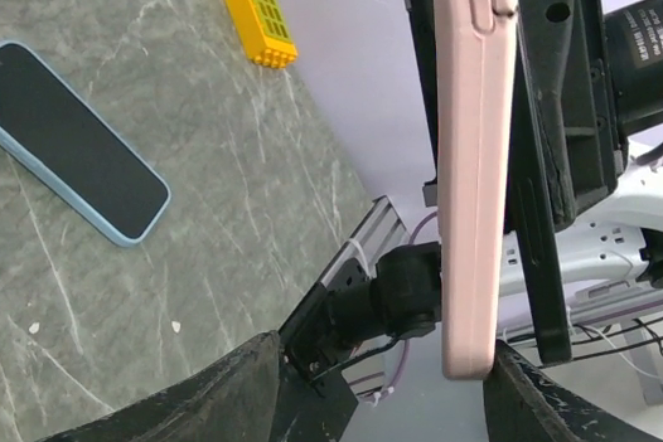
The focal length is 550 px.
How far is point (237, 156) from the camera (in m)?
0.565
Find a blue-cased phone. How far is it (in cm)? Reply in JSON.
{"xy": [1, 87], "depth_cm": 35.2}
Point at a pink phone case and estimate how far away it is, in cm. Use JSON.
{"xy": [477, 5], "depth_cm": 9.2}
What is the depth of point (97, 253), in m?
0.388
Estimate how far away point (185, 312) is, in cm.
44.1
